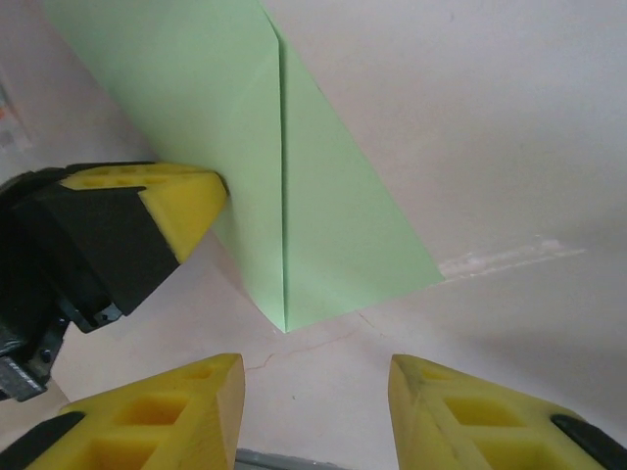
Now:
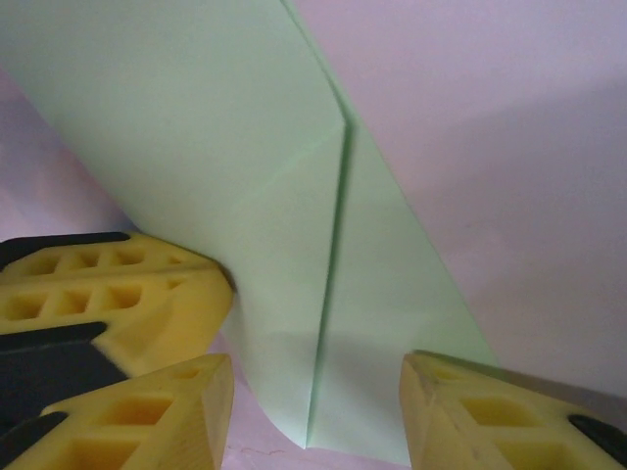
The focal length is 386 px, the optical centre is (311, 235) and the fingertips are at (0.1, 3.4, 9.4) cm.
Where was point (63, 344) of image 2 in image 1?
[120, 193]
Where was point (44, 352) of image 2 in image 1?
[108, 197]
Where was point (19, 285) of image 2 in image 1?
[86, 177]
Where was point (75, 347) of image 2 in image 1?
[128, 195]
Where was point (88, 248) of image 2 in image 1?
[127, 167]
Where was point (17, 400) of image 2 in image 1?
[87, 235]
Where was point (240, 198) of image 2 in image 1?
[224, 116]
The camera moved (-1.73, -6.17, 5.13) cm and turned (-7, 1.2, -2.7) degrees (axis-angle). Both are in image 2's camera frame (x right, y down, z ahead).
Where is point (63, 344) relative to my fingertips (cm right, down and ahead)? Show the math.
In image 1: (120, 193)
Lens distortion: small
With the camera's turn undone = (120, 193) rotated by (7, -1.2, 2.7) degrees = (109, 134)
Parallax in y = 134 − 344 = -210 px
Pixels from centre = 134 − 235 = -101 px
Depth = (focal length × move down − pixels from centre × move ahead) / parallax = (386 × (-6.17) − (-101) × 5.13) / (-210) = (-2381.62 − (-518.13)) / (-210) = -1863.49 / (-210) = 8.9 cm
Right of the camera = (x − centre x) × depth / focal length = (63 − 311) × 8.9 / 386 = -5.7 cm
Down from the camera = (y − centre y) × depth / focal length = (344 − 235) × 8.9 / 386 = 2.5 cm
Offset = (right, down, depth) − fingertips = (-5.7, 2.5, 8.9) − (0.1, 3.4, 9.4) = (-5.8, -0.9, -0.5) cm
Between the fingers? no
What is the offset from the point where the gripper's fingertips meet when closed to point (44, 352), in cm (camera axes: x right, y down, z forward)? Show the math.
In image 1: (108, 197)
Lens distortion: small
With the camera's turn undone = (108, 197) rotated by (7, -1.2, 2.7) degrees = (96, 138)
Parallax in y = 138 − 352 = -214 px
Pixels from centre = 138 − 235 = -97 px
Depth = (focal length × move down − pixels from centre × move ahead) / parallax = (386 × (-6.17) − (-97) × 5.13) / (-214) = (-2381.62 − (-497.61)) / (-214) = -1884.01 / (-214) = 8.8 cm
Right of the camera = (x − centre x) × depth / focal length = (44 − 311) × 8.8 / 386 = -6.1 cm
Down from the camera = (y − centre y) × depth / focal length = (352 − 235) × 8.8 / 386 = 2.7 cm
Offset = (right, down, depth) − fingertips = (-6.1, 2.7, 8.8) − (0.1, 3.4, 9.4) = (-6.2, -0.7, -0.6) cm
Between the fingers? no
